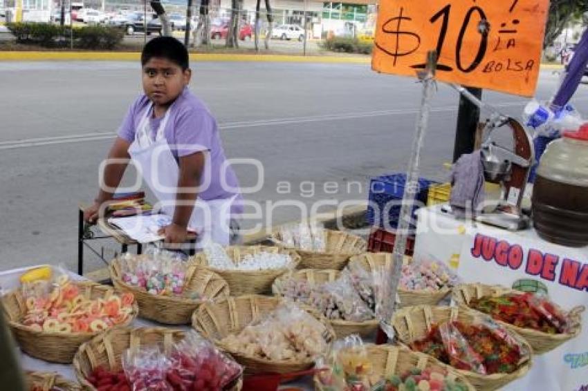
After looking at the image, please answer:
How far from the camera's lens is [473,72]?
230cm

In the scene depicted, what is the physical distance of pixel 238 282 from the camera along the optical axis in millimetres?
2549

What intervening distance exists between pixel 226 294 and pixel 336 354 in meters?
0.61

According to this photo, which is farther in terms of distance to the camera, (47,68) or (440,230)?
(47,68)

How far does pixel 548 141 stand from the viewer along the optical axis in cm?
411

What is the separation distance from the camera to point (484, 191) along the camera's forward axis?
10.3 ft

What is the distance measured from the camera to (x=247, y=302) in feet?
7.61

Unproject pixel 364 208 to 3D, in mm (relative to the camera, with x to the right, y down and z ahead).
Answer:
(682, 130, 6008)

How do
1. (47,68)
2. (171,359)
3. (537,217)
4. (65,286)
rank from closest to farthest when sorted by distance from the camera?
(171,359) → (65,286) → (537,217) → (47,68)

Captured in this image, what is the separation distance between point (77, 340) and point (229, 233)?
1.42 m

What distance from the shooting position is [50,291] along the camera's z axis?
2281 mm

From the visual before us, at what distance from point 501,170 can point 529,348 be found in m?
1.14

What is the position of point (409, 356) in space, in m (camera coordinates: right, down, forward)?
(0.37, 0.52, 2.03)

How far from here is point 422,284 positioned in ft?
8.77

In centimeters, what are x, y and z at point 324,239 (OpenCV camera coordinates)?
(16, 22, 318)

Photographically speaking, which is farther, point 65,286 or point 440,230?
point 440,230

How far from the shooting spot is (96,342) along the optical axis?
1896 millimetres

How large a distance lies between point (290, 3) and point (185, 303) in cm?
4970

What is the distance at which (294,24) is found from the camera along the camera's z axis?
132 ft

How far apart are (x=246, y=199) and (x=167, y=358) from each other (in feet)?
14.2

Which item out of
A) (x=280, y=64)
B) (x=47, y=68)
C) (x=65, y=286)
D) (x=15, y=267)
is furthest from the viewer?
(x=280, y=64)

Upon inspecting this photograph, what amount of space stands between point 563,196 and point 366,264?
91 centimetres

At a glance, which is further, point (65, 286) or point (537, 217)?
point (537, 217)
